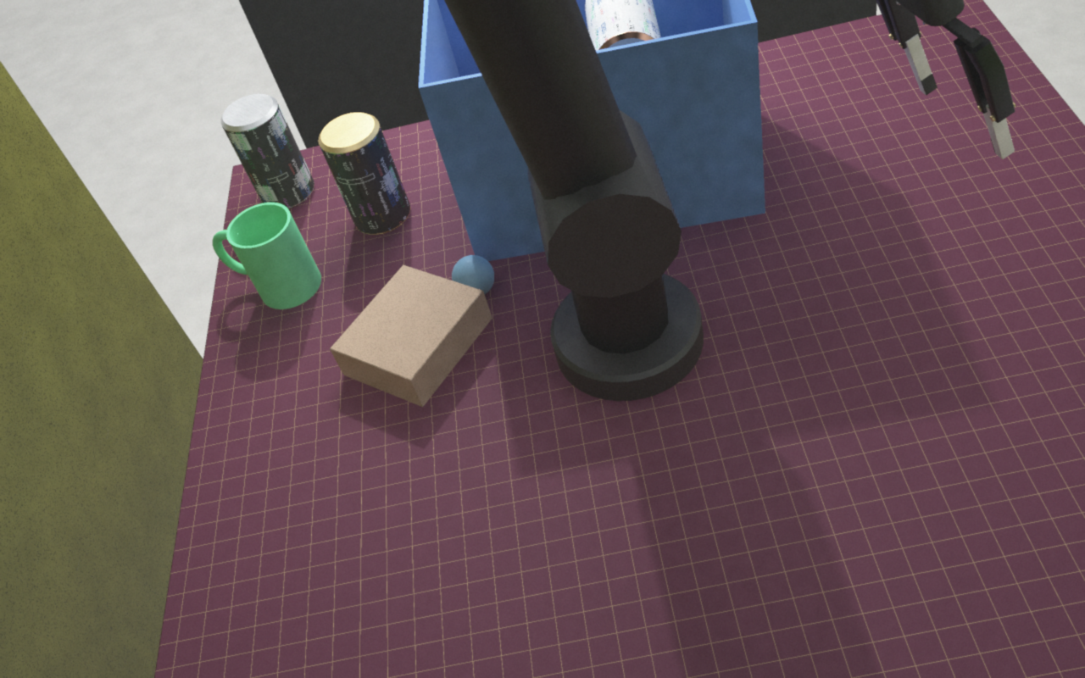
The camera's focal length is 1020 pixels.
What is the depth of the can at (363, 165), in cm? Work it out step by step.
Physical size ≈ 13.2 cm
Edges: (341, 116), (391, 229)
Size in the image = sqrt((391 - 341)^2 + (229 - 116)^2) = 124 px
Distance from the camera = focal length * physical size / size in the image = 1020 * 13.2 / 124 = 108.6 cm
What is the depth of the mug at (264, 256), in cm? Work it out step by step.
Physical size ≈ 11.1 cm
Edges: (241, 212), (291, 307)
Size in the image = sqrt((291 - 241)^2 + (307 - 212)^2) = 107 px
Distance from the camera = focal length * physical size / size in the image = 1020 * 11.1 / 107 = 105.8 cm
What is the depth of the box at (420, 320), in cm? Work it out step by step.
Physical size ≈ 12.8 cm
Edges: (370, 385), (452, 281)
Size in the image = sqrt((452 - 370)^2 + (385 - 281)^2) = 132 px
Distance from the camera = focal length * physical size / size in the image = 1020 * 12.8 / 132 = 98.9 cm
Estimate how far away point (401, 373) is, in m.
0.929
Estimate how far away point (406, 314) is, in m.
0.978
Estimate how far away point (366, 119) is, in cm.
106.5
